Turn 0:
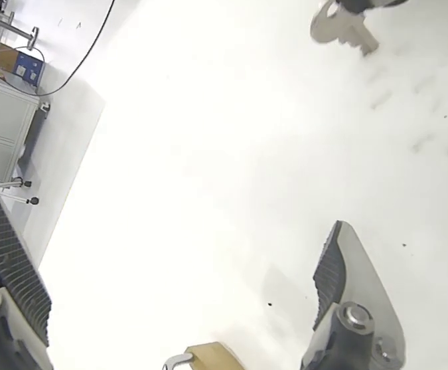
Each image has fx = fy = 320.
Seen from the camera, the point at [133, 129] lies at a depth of 0.37 m.
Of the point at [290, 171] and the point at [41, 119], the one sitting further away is the point at [41, 119].
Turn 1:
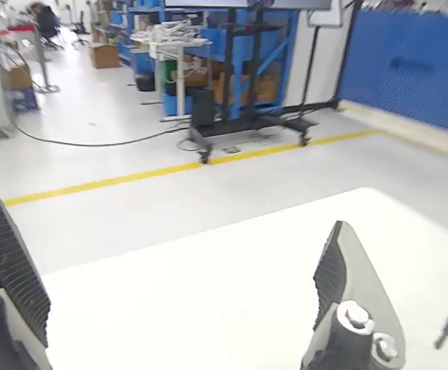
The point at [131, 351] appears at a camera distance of 0.37 m.
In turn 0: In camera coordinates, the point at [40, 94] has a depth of 3.07 m.
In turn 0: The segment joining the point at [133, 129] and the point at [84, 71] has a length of 2.41 m.
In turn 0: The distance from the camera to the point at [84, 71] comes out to 2.42 m.
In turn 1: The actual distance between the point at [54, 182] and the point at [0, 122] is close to 1.14 m.
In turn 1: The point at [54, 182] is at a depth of 2.07 m.
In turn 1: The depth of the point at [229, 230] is 0.61 m.
